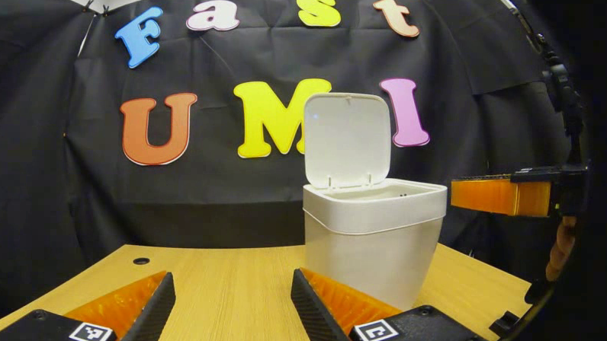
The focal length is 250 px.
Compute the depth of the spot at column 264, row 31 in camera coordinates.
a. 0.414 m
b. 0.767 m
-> b. 0.767 m
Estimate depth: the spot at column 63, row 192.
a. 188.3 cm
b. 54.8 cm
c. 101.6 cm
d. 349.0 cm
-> b. 54.8 cm
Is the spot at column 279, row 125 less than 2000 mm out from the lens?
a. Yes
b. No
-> a. Yes
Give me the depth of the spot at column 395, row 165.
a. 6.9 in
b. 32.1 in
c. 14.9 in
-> b. 32.1 in
